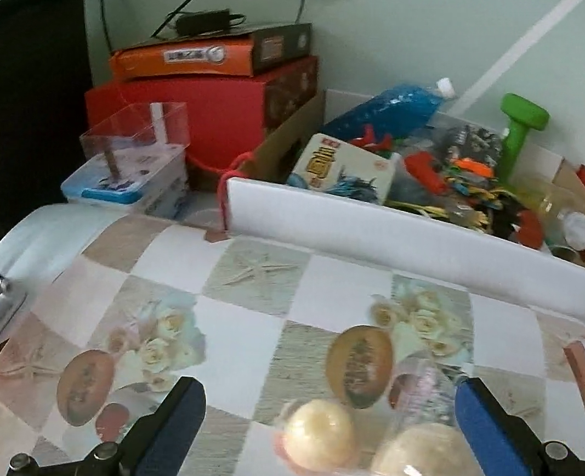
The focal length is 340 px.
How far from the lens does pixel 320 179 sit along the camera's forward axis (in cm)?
34.6

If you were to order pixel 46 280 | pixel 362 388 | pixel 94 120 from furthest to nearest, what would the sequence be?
pixel 94 120
pixel 46 280
pixel 362 388

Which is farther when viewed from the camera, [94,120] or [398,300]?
[94,120]

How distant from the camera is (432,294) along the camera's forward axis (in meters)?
0.221

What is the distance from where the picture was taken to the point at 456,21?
0.370 m

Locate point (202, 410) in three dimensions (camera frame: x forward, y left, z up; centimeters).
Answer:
(10.0, 3.2, -5.7)

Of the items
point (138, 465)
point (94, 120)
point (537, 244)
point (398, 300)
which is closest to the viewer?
point (138, 465)

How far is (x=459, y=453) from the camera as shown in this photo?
0.366 ft

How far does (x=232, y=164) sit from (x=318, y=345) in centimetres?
20.4

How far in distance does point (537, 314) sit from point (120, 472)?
277 mm

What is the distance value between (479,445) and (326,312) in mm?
140

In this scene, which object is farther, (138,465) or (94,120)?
(94,120)

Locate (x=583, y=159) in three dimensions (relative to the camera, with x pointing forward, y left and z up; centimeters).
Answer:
(39.0, -46.3, 15.4)

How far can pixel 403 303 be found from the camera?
21.3 centimetres

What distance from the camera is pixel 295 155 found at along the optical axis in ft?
1.450

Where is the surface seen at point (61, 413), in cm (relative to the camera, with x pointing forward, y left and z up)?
(15.5, 15.1, -10.1)

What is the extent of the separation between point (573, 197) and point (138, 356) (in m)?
0.456

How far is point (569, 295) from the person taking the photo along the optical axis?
216 millimetres

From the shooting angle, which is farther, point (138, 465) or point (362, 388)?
point (362, 388)

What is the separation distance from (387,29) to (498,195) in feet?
0.941

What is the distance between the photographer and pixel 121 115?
380 mm

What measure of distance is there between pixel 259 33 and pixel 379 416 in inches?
15.01

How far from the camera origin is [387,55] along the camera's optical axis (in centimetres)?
44.3
